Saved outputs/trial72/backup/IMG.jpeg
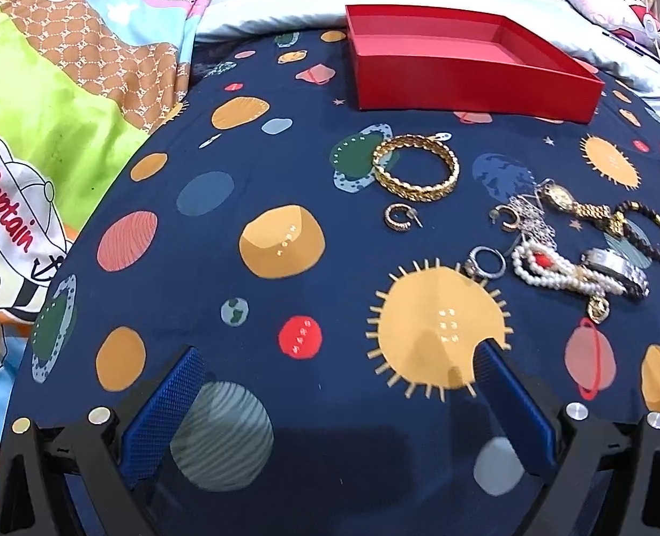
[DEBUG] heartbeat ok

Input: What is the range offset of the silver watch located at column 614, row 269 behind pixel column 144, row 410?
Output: 6.1 centimeters
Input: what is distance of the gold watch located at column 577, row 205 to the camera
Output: 17.3 centimeters
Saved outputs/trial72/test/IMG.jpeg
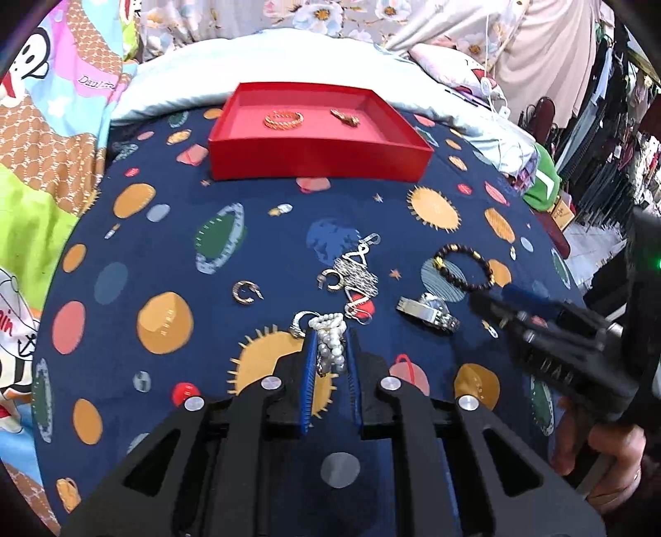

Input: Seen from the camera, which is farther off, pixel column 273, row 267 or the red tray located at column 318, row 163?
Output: the red tray located at column 318, row 163
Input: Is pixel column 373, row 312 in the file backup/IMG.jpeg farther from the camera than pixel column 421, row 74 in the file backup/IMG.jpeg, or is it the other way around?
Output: pixel column 421, row 74 in the file backup/IMG.jpeg
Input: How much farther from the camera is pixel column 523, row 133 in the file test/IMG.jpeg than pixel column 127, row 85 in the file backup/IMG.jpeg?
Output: 27.0 centimeters
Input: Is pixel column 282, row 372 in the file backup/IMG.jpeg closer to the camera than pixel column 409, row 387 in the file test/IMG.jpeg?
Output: nope
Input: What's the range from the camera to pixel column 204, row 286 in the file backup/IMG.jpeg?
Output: 16.3 centimeters
